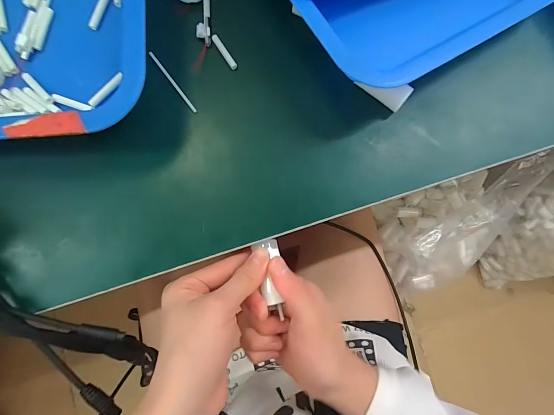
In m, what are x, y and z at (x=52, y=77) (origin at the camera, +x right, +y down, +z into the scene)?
(-0.158, -0.092, 0.219)

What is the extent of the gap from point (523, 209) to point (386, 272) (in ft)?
1.826

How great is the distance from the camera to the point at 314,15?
0.640 feet

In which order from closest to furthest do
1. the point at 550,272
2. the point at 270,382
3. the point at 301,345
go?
the point at 301,345
the point at 270,382
the point at 550,272

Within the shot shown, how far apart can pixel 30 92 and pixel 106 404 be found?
232 mm

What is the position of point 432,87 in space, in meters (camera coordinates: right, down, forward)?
(0.121, -0.094, 0.242)

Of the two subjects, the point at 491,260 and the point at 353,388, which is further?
the point at 491,260

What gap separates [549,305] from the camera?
0.985 m

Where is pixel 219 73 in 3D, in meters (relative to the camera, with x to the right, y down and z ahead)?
(-0.045, -0.106, 0.245)

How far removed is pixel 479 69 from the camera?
250 millimetres

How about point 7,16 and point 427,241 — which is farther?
point 427,241

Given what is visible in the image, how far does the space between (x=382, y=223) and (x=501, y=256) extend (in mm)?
509

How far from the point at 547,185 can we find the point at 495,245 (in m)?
0.193

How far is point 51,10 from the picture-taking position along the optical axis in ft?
0.728

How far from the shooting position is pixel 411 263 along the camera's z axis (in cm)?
63.2

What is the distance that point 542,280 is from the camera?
3.233ft

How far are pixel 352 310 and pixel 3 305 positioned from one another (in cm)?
36.4

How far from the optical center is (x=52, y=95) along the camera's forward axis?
21.6cm

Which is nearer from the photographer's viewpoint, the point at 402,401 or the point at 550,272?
the point at 402,401

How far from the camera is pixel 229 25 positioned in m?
0.245

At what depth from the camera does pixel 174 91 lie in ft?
0.783

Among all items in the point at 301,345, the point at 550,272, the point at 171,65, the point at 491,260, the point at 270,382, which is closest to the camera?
the point at 301,345

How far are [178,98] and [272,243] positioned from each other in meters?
0.133
